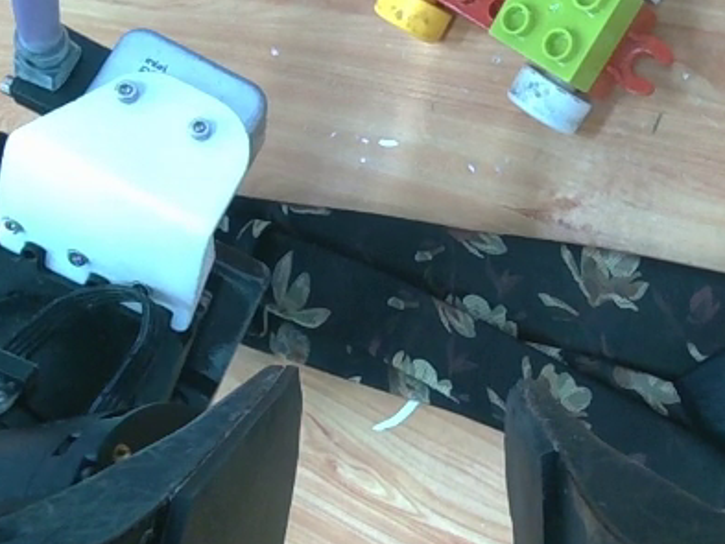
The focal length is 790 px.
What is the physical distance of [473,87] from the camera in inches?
11.65

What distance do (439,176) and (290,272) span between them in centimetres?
7.3

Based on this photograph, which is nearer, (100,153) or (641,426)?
(100,153)

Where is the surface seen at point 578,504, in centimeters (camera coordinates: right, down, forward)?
(2.3, 2.4, 8.1)

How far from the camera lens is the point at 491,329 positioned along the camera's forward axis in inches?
11.15

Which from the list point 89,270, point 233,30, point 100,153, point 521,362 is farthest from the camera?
point 233,30

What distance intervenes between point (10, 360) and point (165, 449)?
0.425 feet

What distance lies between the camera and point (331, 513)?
1.117 ft

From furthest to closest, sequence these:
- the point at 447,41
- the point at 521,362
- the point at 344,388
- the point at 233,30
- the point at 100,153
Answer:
the point at 233,30 → the point at 344,388 → the point at 447,41 → the point at 521,362 → the point at 100,153

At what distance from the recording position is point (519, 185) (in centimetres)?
28.8

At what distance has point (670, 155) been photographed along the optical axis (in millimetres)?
258

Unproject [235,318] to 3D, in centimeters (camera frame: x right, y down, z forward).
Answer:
(-4.0, 1.5, 25.9)

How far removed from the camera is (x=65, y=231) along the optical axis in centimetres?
22.4

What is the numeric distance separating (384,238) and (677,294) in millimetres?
114

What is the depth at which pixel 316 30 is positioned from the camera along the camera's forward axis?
0.334 metres

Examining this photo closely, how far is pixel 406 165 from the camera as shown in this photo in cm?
31.3

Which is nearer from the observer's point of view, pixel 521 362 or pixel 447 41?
pixel 521 362

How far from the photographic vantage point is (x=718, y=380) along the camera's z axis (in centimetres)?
24.4

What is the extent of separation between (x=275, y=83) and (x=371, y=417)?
14.8cm

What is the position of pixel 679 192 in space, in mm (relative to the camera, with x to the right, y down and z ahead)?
(106, -26, 256)

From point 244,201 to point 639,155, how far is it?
0.550 ft

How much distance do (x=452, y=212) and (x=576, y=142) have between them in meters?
0.054

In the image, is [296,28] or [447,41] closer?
[447,41]
